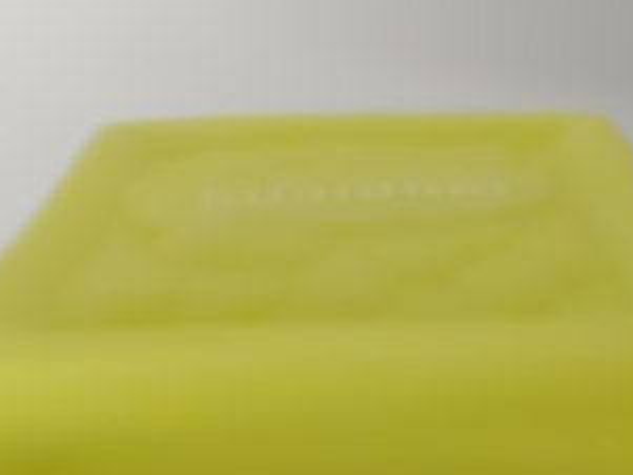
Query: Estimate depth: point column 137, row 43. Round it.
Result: 29 cm
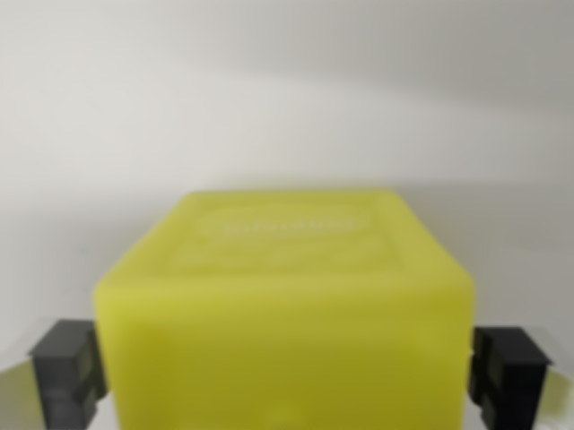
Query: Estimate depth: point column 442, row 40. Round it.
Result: 10 cm
